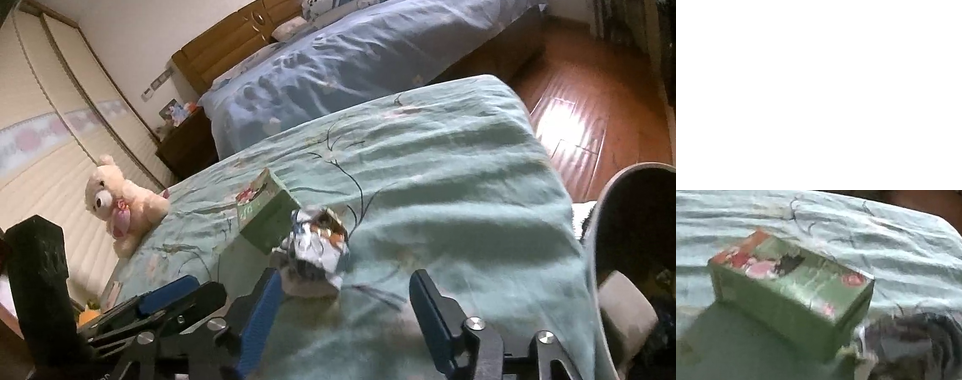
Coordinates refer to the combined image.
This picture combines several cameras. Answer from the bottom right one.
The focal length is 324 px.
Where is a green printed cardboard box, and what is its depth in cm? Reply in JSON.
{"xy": [794, 297], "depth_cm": 16.3}
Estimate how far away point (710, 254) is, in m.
0.230
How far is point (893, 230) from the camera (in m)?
0.307
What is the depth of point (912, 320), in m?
0.167
